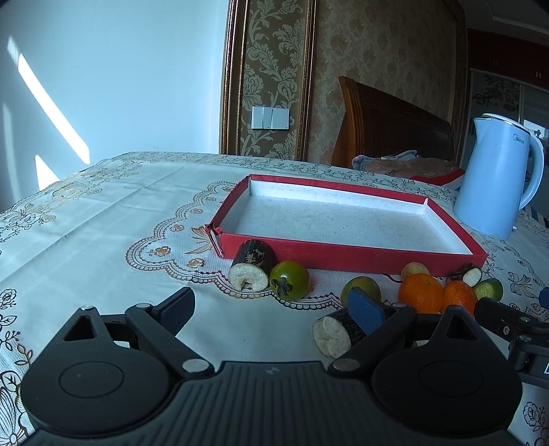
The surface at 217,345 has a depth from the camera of 0.160 m.
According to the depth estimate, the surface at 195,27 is 0.670 m from the camera.
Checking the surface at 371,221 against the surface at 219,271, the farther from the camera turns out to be the surface at 371,221.
